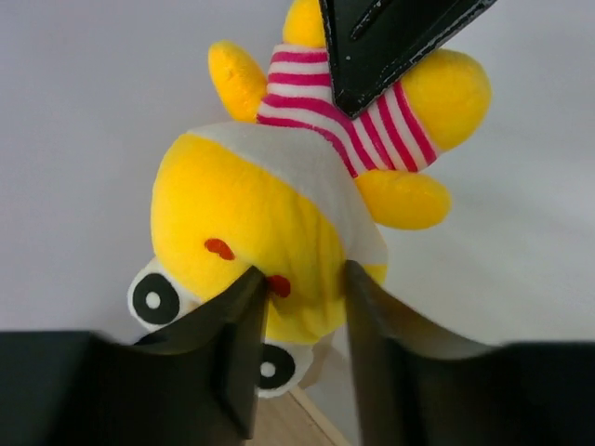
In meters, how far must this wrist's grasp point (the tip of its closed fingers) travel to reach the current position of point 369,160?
0.05

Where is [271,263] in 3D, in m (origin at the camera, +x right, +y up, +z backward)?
(-0.012, -0.015, -0.135)

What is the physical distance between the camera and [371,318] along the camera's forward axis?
0.286 feet

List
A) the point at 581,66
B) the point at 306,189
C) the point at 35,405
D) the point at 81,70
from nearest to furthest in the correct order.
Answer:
the point at 35,405
the point at 306,189
the point at 581,66
the point at 81,70

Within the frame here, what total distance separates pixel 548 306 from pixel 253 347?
1.295 ft

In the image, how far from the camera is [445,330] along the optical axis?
7.9 cm

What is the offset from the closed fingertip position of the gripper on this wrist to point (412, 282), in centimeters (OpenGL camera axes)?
(15.1, -6.2, -35.2)

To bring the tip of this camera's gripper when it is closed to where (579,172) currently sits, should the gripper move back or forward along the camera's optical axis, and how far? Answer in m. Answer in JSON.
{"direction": "forward", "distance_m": 0.206}

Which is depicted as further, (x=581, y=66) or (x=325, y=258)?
(x=581, y=66)

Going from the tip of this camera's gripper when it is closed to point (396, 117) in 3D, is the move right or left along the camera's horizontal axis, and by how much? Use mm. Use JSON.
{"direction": "right", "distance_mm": 36}

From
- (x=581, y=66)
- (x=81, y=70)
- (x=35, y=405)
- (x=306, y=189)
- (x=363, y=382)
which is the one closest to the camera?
(x=35, y=405)

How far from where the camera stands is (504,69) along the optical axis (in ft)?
1.29

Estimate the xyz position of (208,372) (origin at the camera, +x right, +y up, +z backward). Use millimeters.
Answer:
(-16, -26, -63)

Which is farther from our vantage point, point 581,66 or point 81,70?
point 81,70

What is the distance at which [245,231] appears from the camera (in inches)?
5.20

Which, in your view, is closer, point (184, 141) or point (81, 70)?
point (184, 141)

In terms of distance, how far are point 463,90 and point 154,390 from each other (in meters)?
0.13

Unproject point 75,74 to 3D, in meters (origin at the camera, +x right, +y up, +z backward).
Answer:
(-0.287, 0.189, -0.455)

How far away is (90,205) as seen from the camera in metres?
0.53

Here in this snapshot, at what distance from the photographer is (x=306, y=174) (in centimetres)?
13.6

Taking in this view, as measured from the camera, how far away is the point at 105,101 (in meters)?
0.49

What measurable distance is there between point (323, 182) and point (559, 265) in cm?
35.6

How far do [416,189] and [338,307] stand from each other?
0.06m

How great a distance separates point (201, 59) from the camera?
54.9 cm

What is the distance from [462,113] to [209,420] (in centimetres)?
12.7

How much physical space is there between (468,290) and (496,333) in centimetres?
5.7

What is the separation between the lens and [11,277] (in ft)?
1.65
